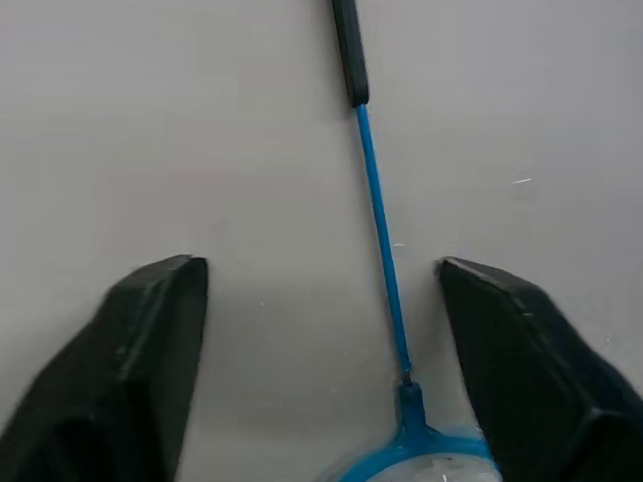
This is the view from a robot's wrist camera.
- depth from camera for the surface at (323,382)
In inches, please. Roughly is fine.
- 4 inches
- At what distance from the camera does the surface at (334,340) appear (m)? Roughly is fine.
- 0.11 metres
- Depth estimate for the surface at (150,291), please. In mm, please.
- 69 millimetres
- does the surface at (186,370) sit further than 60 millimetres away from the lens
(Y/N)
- Y
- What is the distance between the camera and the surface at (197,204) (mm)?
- 105 millimetres
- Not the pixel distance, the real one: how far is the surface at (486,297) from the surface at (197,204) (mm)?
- 66 millimetres
